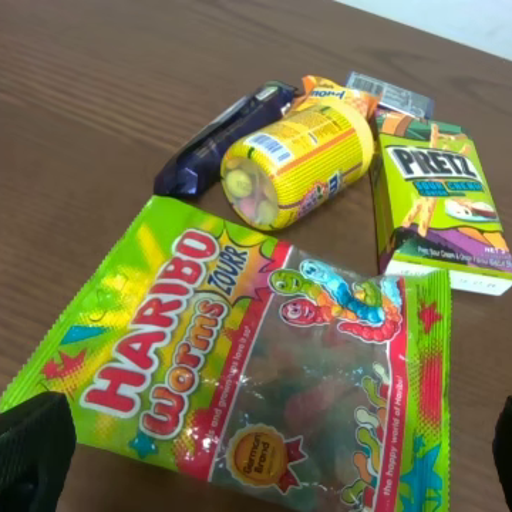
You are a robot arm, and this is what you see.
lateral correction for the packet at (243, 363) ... Left.
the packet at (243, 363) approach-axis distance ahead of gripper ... 9.5 cm.
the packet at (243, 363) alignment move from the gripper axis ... Left 1.6 cm / down 6.2 cm.
